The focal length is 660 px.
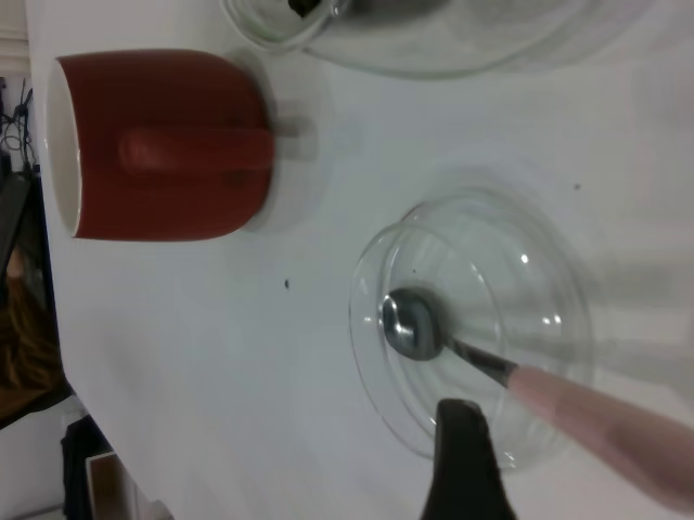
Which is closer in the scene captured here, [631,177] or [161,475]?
[631,177]

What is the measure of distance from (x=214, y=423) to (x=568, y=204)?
1.057 ft

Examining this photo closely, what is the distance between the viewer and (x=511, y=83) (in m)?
0.194

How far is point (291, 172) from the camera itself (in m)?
0.310

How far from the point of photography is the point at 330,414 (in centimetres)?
30.7

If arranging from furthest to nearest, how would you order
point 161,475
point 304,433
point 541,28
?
point 161,475
point 304,433
point 541,28

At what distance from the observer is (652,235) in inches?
6.40

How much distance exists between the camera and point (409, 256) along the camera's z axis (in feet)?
0.797

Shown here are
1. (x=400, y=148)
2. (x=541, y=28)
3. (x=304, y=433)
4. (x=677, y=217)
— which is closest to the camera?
(x=677, y=217)

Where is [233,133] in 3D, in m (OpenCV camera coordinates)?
(-0.044, -0.054, 0.270)

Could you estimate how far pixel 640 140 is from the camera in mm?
162

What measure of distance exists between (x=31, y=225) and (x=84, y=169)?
1.148 metres

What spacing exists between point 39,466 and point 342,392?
2.873 metres

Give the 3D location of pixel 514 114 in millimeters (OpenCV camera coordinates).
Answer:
(51, -44, 194)

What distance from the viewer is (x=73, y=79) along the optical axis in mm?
273

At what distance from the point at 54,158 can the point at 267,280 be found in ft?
0.388

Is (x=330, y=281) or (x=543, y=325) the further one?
(x=330, y=281)

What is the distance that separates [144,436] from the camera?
59.9 centimetres

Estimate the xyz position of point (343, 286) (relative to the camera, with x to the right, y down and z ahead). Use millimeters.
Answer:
(1, 9, 284)

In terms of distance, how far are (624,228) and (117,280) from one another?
20.45 inches

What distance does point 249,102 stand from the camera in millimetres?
311

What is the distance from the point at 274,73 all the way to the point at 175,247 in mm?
191

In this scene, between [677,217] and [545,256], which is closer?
[677,217]
